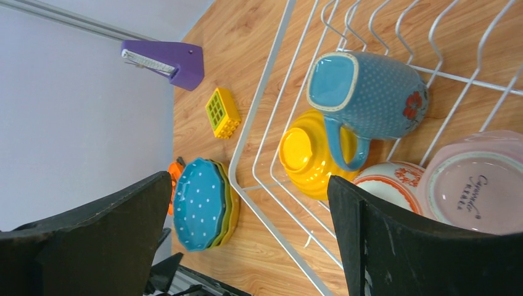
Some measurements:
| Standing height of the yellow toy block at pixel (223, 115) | 34mm |
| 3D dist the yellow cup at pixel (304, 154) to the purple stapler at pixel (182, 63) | 515mm |
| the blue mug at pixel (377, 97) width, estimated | 91mm |
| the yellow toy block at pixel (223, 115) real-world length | 107mm |
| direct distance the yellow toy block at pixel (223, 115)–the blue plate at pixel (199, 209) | 212mm |
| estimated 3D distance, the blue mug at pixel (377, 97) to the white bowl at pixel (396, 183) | 81mm |
